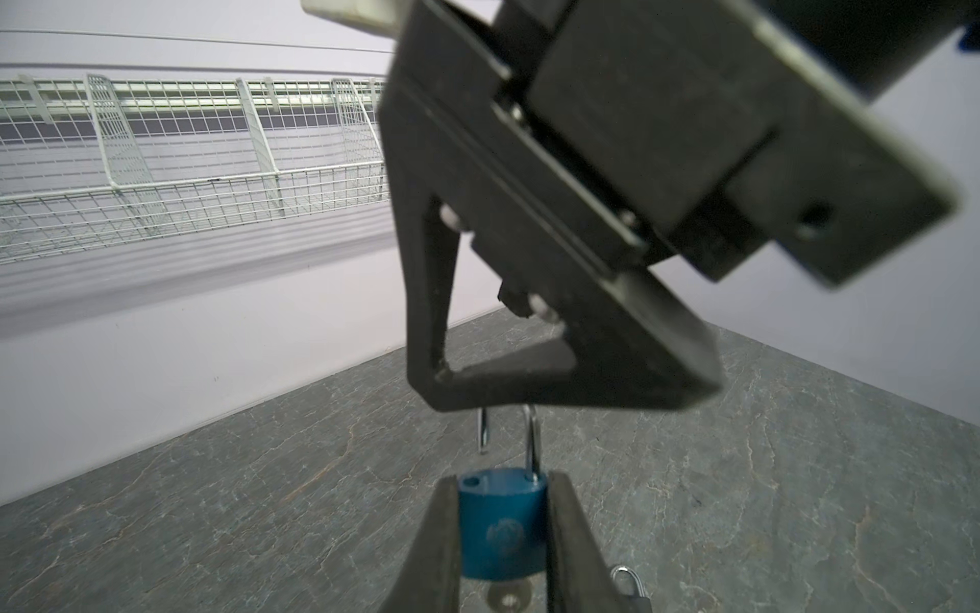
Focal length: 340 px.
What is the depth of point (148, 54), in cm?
35.9
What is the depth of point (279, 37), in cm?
41.5
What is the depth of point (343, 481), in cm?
39.1
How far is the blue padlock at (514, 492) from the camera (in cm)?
8.5
